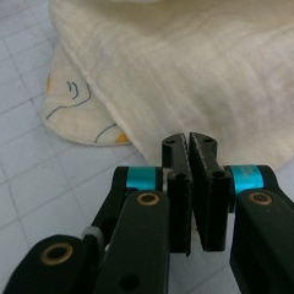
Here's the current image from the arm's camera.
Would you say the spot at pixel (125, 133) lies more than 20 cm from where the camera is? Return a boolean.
False

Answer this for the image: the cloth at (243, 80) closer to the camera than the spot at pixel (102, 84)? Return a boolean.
True

